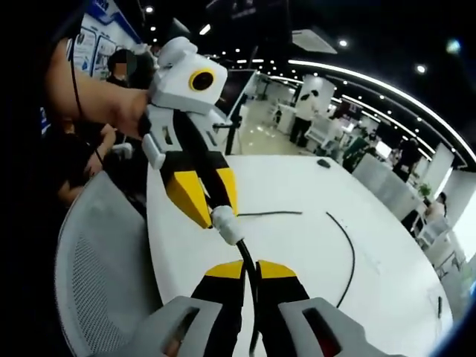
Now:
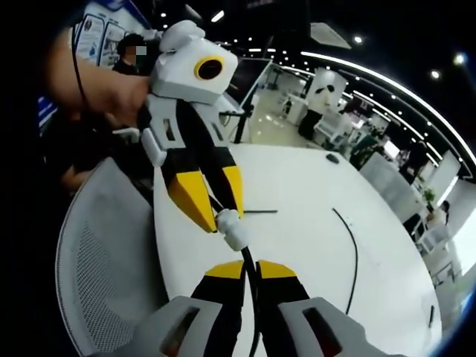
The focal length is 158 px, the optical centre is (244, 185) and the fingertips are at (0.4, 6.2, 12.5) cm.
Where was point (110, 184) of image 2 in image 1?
[105, 196]
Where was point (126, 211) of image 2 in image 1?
[121, 223]
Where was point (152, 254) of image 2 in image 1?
[146, 267]
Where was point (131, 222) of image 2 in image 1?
[125, 235]
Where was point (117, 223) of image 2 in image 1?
[111, 235]
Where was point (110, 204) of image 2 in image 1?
[105, 215]
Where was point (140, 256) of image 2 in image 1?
[135, 267]
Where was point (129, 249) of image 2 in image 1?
[124, 260]
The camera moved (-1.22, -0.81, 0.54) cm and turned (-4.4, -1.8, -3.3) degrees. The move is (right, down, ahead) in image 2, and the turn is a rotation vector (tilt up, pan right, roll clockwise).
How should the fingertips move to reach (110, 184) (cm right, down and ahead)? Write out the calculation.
Same point in image 1: (105, 196)
Lens distortion: too large to triangulate
Depth ≈ 20.9 cm
Right of the camera ≈ -24.4 cm
Down from the camera ≈ -0.1 cm
Offset = (right, down, depth) − fingertips = (-24.4, -0.1, 20.9) − (0.4, 6.2, 12.5) = (-24.8, -6.3, 8.4) cm
Is that point where the fingertips would close? no
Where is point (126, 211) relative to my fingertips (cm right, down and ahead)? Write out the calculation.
Same point in image 1: (121, 223)
Lens distortion: too large to triangulate
Depth ≈ 24.4 cm
Right of the camera ≈ -23.3 cm
Down from the camera ≈ 5.2 cm
Offset = (right, down, depth) − fingertips = (-23.3, 5.2, 24.4) − (0.4, 6.2, 12.5) = (-23.7, -1.0, 11.9) cm
Is that point where the fingertips would close? no
